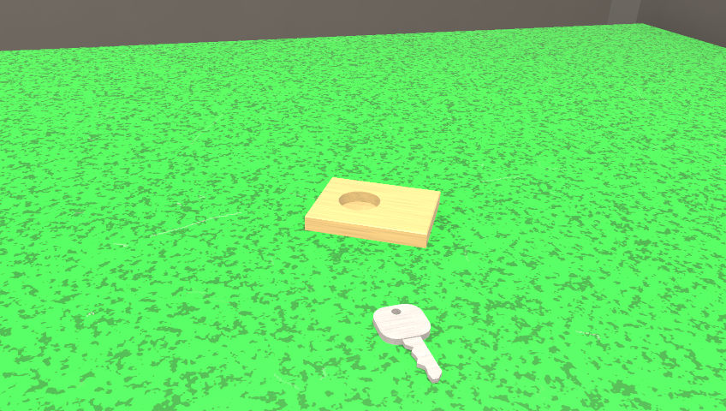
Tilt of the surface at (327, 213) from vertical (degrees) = 90
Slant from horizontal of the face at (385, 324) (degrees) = 0
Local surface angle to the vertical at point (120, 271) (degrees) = 90
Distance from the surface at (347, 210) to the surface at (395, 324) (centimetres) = 8.9
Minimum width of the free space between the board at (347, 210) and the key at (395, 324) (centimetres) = 5.2
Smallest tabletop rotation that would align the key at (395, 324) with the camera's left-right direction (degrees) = 72
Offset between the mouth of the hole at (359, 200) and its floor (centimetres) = 0.6
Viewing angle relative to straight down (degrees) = 63
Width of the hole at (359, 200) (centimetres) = 2.2
